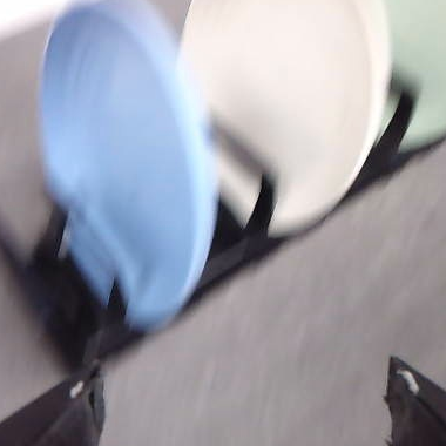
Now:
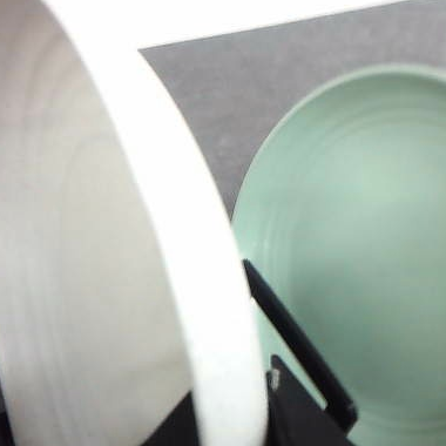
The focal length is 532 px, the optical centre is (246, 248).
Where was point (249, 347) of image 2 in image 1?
moved
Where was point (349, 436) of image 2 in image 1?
[410, 129]
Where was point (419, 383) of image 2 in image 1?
out of view
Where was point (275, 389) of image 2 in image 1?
on the gripper
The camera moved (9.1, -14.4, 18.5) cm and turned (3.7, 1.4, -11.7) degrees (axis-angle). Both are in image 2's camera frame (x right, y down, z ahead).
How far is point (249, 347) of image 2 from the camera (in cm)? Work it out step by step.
Match in image 1: it moved, so can't triangulate
Depth ≈ 8.9 cm
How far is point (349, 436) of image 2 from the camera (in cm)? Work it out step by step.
Match in image 1: (410, 129)
Lens distortion: small
With the camera's turn undone = (410, 129) rotated by (-3.7, -1.4, 11.7) degrees = (411, 199)
Shift in y = 199 − 436 = -237 px
Pixels from centre = 199 − 248 = -49 px
Depth = (focal length × move down − pixels from centre × move ahead) ÷ shift = (532 × (-14.4) − (-49) × 18.5) ÷ (-237) = (-7660.8 − (-906.5)) ÷ (-237) = -6754.3 ÷ (-237) = 28.5 cm
